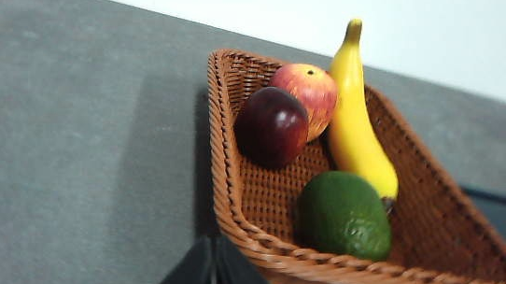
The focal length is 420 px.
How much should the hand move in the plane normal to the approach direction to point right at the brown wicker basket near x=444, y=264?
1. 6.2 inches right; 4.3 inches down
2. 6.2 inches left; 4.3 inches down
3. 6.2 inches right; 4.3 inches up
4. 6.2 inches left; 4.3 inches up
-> 1
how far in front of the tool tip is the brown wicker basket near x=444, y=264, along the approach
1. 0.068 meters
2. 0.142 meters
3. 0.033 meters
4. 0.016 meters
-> 2
